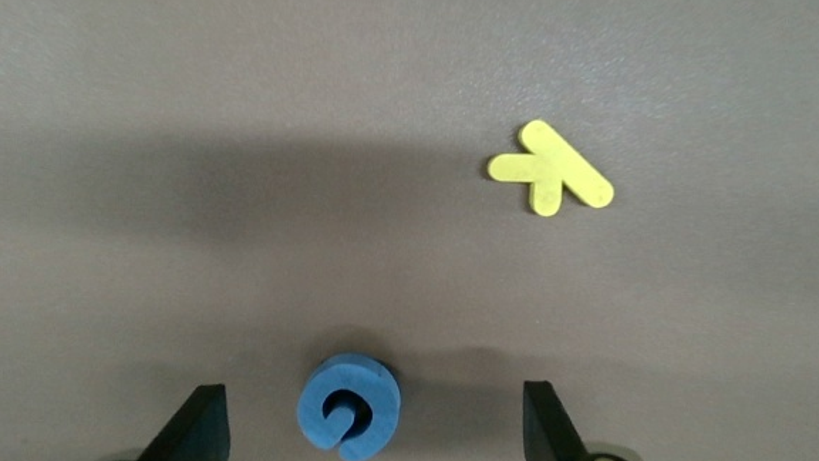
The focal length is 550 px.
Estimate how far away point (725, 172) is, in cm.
16.7
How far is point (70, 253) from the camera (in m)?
0.17
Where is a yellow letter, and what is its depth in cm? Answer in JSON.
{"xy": [550, 168], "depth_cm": 16.1}
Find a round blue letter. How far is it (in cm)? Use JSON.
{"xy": [350, 404], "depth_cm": 17.3}
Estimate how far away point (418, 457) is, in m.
0.18
